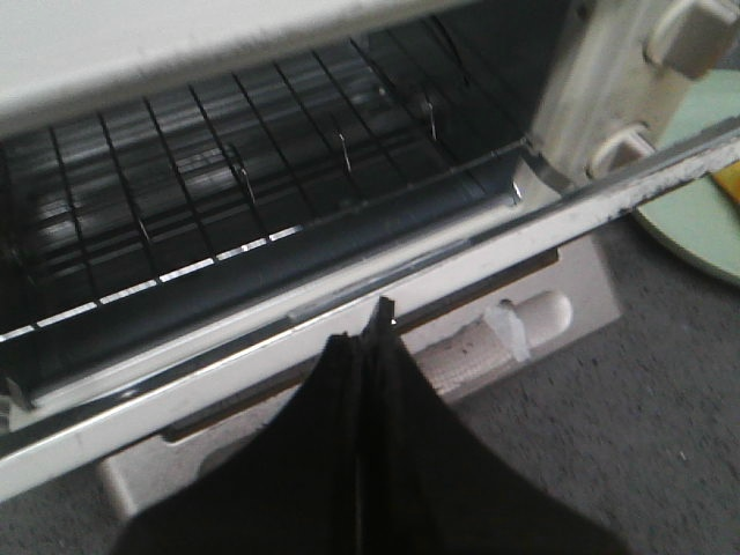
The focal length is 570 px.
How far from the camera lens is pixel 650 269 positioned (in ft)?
1.07

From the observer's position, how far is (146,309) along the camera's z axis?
273 millimetres

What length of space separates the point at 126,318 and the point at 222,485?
228 mm

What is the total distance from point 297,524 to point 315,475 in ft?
0.04

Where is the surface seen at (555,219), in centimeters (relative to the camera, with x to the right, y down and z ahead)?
(6.8, -1.2, 21.0)

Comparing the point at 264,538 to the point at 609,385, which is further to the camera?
the point at 609,385

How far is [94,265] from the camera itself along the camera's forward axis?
29.5 centimetres

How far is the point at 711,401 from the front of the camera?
28.1cm

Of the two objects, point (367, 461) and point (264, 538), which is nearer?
point (264, 538)

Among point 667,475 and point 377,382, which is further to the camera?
point 667,475

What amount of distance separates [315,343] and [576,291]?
150 mm

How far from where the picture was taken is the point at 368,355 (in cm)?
11.7

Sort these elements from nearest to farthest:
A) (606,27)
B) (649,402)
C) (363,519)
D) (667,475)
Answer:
(363,519), (606,27), (667,475), (649,402)

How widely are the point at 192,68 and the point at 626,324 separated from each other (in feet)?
0.86

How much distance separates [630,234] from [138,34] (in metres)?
0.30

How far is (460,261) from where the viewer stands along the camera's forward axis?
0.669 ft

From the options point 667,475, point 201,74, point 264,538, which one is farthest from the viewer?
point 667,475

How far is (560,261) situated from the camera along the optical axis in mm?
290

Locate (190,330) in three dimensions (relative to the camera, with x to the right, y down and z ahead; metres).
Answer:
(-0.081, 0.035, 0.256)

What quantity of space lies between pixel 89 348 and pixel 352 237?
0.13m

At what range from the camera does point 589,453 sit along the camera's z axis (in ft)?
0.88

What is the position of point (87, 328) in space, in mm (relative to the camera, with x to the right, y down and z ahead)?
(-132, 36, 266)

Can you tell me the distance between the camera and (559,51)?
0.775ft
